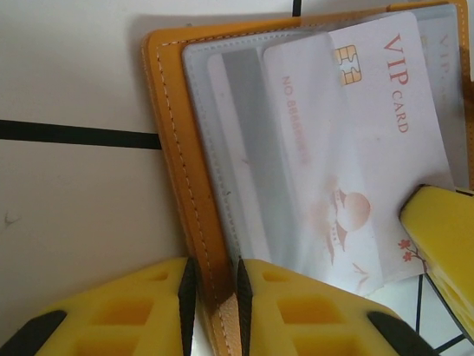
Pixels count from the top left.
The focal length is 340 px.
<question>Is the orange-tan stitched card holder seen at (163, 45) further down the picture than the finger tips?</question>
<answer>no</answer>
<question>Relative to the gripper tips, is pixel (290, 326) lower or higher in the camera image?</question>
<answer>lower</answer>
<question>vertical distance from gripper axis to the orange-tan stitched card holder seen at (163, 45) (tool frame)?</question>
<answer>up 5.8 centimetres</answer>
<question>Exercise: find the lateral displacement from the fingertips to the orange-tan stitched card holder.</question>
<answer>left 1.3 centimetres</answer>
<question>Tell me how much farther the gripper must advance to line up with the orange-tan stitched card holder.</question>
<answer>~1.7 centimetres</answer>
